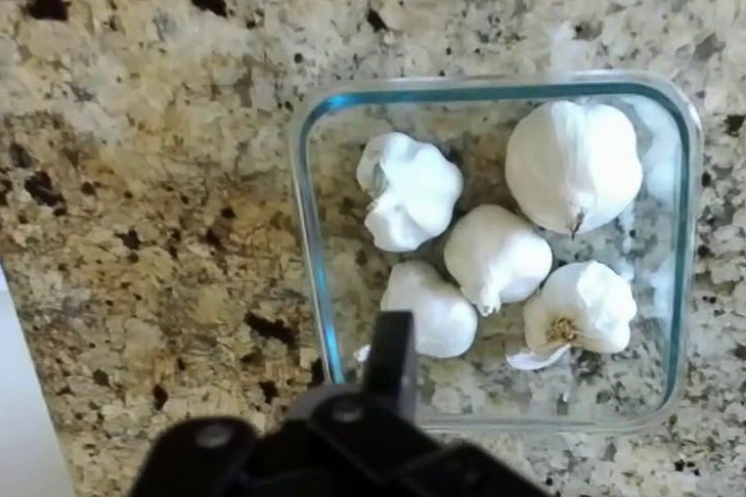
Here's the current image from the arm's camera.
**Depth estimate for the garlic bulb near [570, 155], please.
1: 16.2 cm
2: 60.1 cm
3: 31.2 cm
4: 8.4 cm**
3

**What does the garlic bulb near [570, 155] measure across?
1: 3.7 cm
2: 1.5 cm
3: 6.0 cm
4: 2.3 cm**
3

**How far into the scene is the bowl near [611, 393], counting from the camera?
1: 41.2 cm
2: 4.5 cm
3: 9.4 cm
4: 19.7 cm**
1

